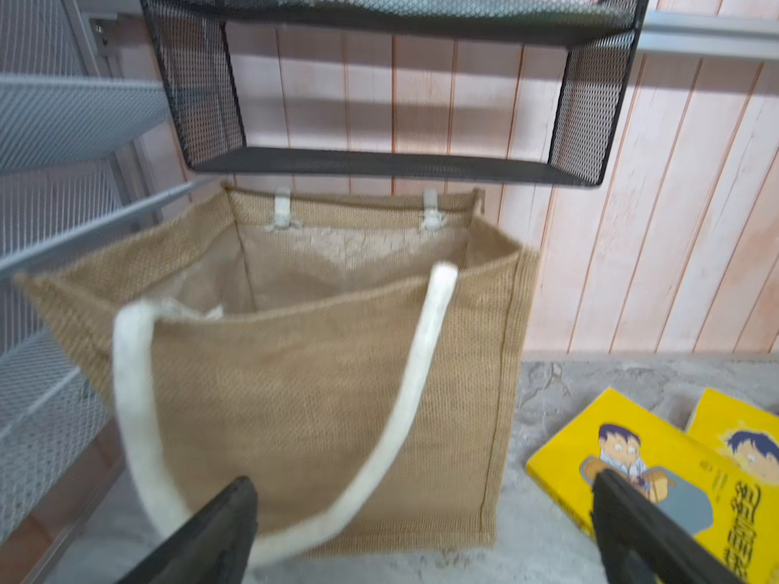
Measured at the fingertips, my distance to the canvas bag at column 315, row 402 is 11.6 cm.
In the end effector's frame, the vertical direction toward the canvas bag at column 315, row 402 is down.
